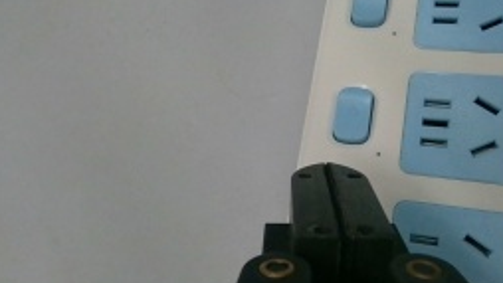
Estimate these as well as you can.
<question>Let me know whether the blue rocker switch exceeds 2.4 centimetres in width.</question>
<answer>no</answer>
<question>Checking: how far is the blue rocker switch from my camera right now in centimetres?</question>
<answer>approx. 13.6 centimetres</answer>
<question>Sanity check: how long is the blue rocker switch really in centimetres?</question>
<answer>approx. 1.9 centimetres</answer>
